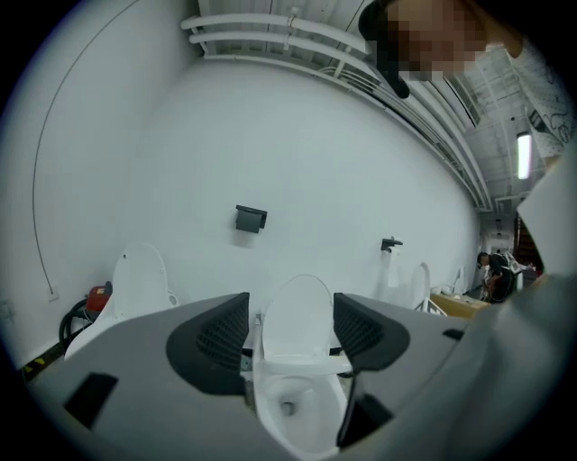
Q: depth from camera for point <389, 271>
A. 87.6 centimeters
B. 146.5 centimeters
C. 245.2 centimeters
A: A.
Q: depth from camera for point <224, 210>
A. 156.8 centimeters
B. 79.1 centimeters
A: B.
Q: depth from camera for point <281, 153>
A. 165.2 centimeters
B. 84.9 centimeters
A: B.
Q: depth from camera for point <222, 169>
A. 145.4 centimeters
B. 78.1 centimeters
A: B.
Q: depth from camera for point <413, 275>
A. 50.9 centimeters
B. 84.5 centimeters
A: B.
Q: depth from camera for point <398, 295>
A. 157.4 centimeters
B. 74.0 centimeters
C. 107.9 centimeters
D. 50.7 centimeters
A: C.
